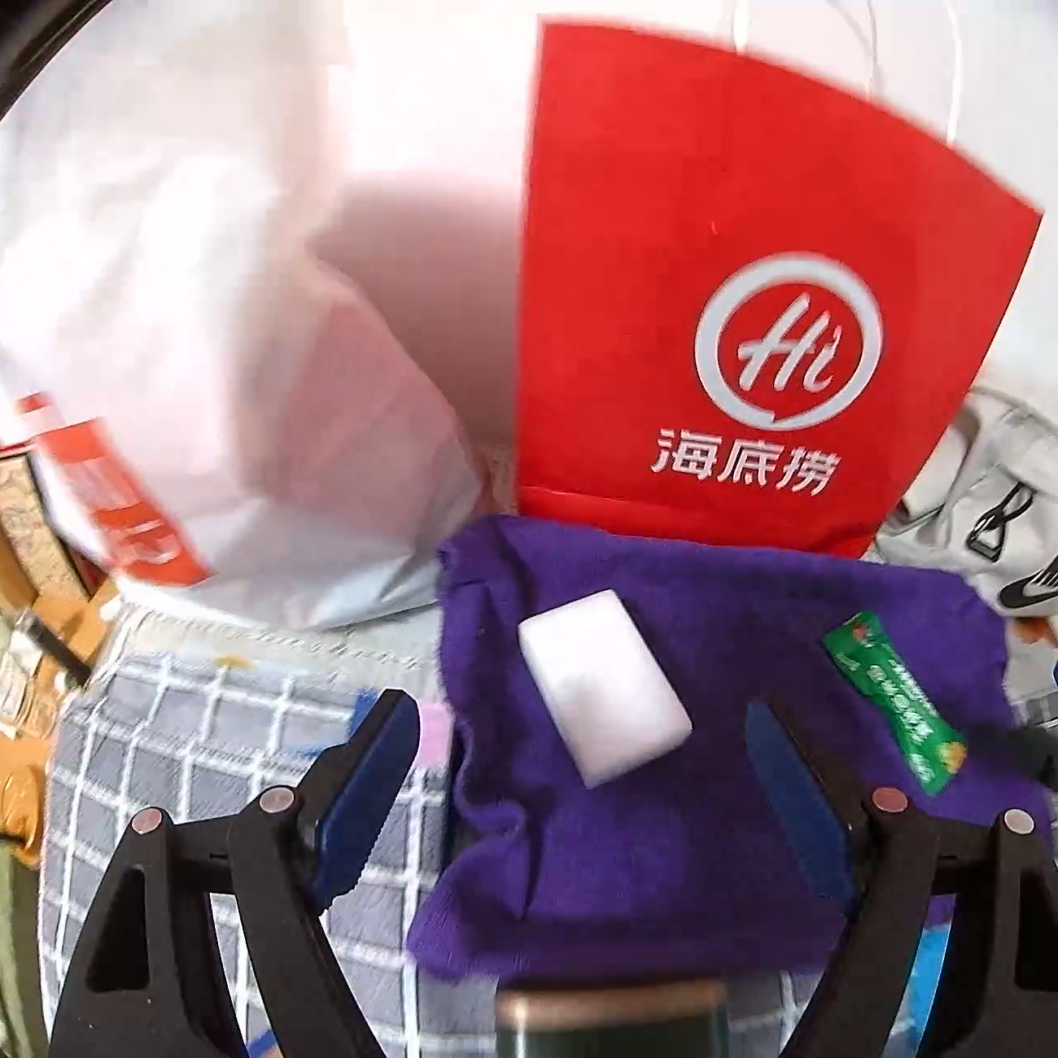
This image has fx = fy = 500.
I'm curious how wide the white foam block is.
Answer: roughly 5.2 centimetres
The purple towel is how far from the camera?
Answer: The purple towel sits about 19.2 centimetres away.
